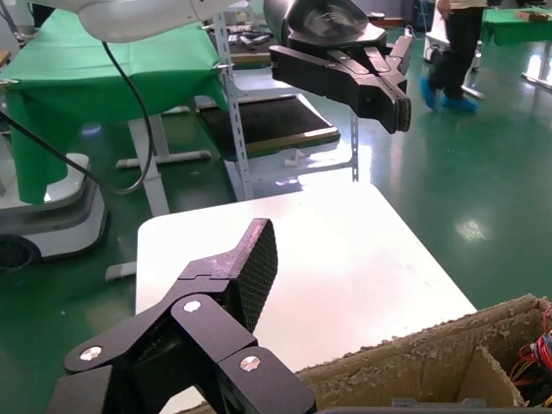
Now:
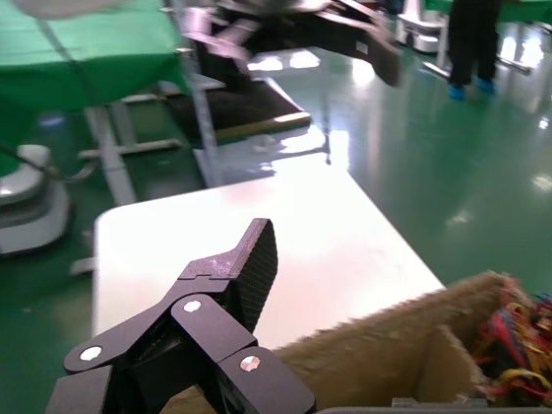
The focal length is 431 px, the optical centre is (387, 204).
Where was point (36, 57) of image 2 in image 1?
[87, 72]
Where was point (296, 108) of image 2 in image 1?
[325, 123]
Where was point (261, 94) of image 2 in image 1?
[291, 108]
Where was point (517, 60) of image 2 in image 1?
[542, 79]
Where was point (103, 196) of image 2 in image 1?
[138, 205]
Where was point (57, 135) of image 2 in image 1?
[97, 145]
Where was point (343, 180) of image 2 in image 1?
[373, 196]
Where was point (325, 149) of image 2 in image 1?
[352, 164]
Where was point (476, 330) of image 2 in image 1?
[517, 354]
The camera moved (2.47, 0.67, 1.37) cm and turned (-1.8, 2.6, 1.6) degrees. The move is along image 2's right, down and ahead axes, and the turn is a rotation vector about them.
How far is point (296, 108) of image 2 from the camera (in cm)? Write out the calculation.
In image 1: (325, 123)
Lens distortion: small
With the camera's turn undone = (325, 123) rotated by (1.8, -2.6, -1.6) degrees = (302, 110)
Parallax in x = 302 - 296 = 6 px, too small to triangulate
Depth by eye ≈ 195.2 cm
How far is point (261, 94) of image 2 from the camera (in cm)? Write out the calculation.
In image 1: (291, 108)
Lens distortion: small
With the camera's turn undone = (291, 108) rotated by (1.8, -2.6, -1.6) degrees = (267, 96)
Parallax in x = 267 - 261 = 6 px, too small to triangulate
Depth by eye ≈ 207.0 cm
